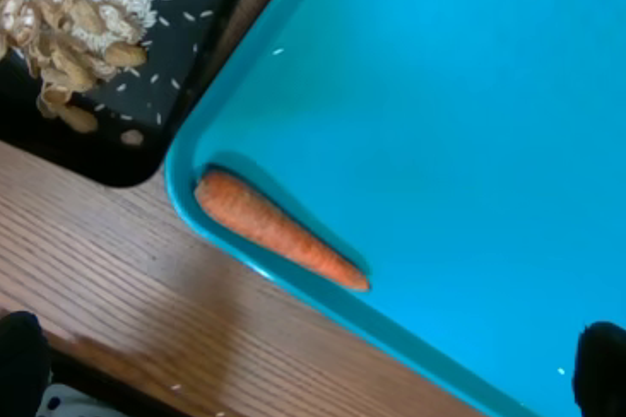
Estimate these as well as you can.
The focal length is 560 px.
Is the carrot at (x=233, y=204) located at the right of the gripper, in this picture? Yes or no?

No

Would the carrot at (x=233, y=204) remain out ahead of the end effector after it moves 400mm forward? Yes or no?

No

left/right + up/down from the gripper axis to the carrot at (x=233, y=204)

Left: 45mm, down: 99mm

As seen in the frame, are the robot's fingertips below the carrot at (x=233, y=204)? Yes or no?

Yes

